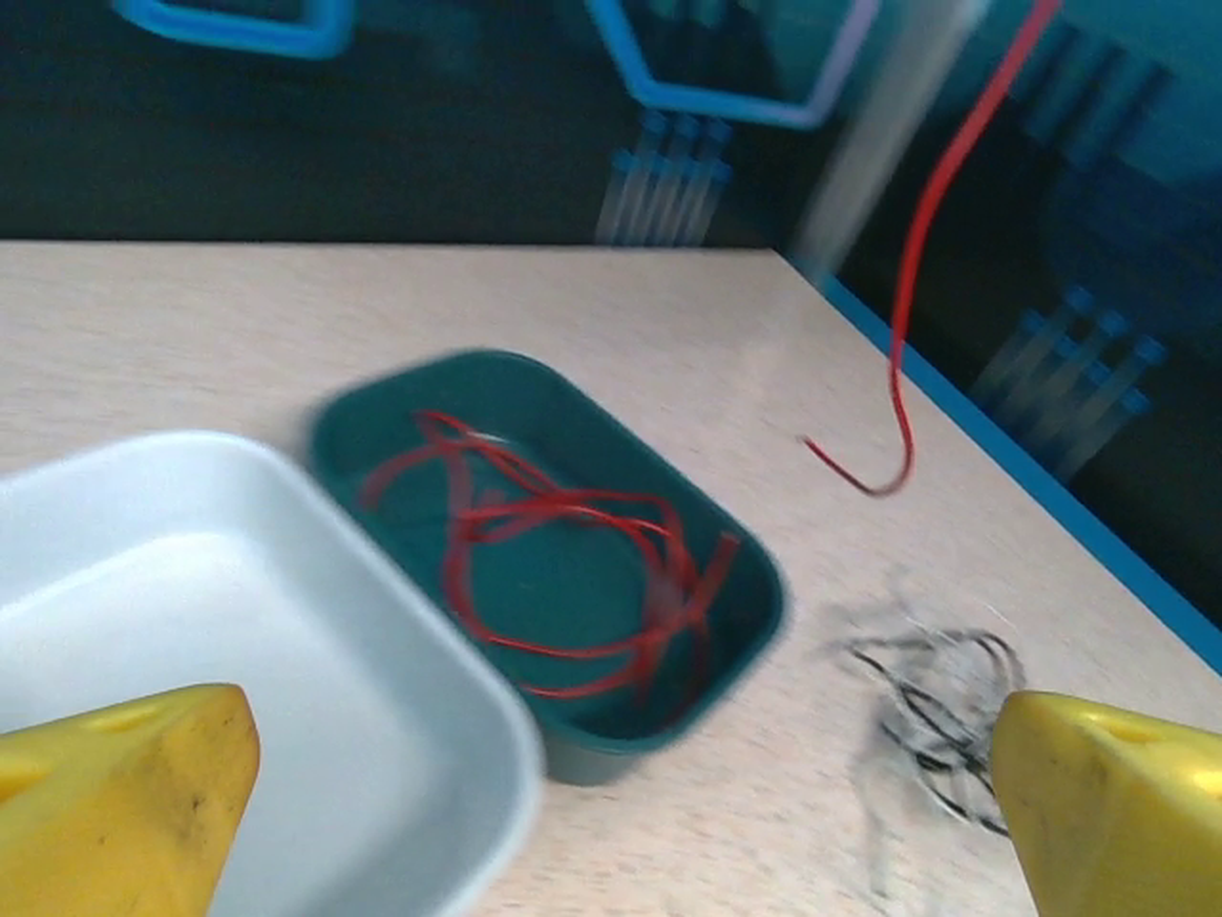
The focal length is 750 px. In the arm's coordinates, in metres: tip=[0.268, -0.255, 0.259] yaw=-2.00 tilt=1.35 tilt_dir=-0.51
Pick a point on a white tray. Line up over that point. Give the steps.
White tray: at (172, 558)
Spot straight below the gripper: below the image
Offset right in the image ≈ -0.152 m
Offset up in the image ≈ 0.189 m
Image right, in the arm's axes = (cos(yaw), sin(yaw)) = (cos(-2.00), sin(-2.00)) = (-0.416, -0.909)
Image up, in the arm's axes = (-sin(yaw), cos(yaw)) = (0.909, -0.416)
Move = offset right * image right + offset up * image up = -0.152 * (-0.416, -0.909) + 0.189 * (0.909, -0.416) = (0.235, 0.060) m
New position = tip + move = (0.268, -0.255) + (0.235, 0.060) = (0.503, -0.195) m
Length of the move = sqrt(0.235^2 + 0.060^2) = 0.243 m
Lined up already (within 0.02 m)? 0.243 >= 0.02, so no
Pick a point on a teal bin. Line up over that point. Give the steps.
Teal bin: at (562, 583)
Spot straight below the gripper: below the image
Offset right in the image ≈ 0.041 m
Offset up in the image ≈ 0.222 m
Image right, in the arm's axes = (cos(yaw), sin(yaw)) = (cos(-2.00), sin(-2.00)) = (-0.416, -0.909)
Image up, in the arm's axes = (-sin(yaw), cos(yaw)) = (0.909, -0.416)
Move = offset right * image right + offset up * image up = 0.041 * (-0.416, -0.909) + 0.222 * (0.909, -0.416) = (0.185, -0.130) m
New position = tip + move = (0.268, -0.255) + (0.185, -0.130) = (0.453, -0.385) m
Length of the move = sqrt(0.185^2 + (-0.130)^2) = 0.226 m
Lined up already (within 0.02 m)? 0.226 >= 0.02, so no
